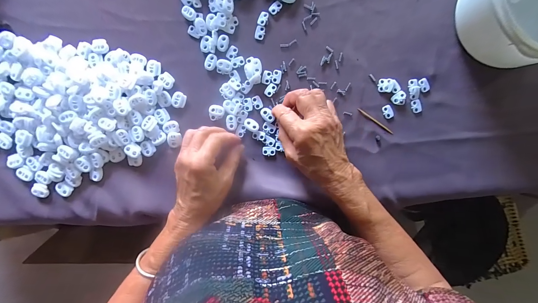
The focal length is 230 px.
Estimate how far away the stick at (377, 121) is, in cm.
32.7
